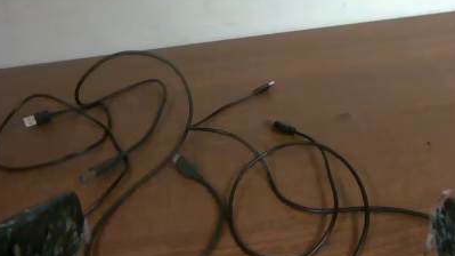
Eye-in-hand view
sideways offset the small plug @ <262, 88> vs gripper
Answer: 0.7 cm left.
How far ahead, along the approach direction, is the small plug @ <262, 88> from the gripper fingers?
Answer: 35.0 cm.
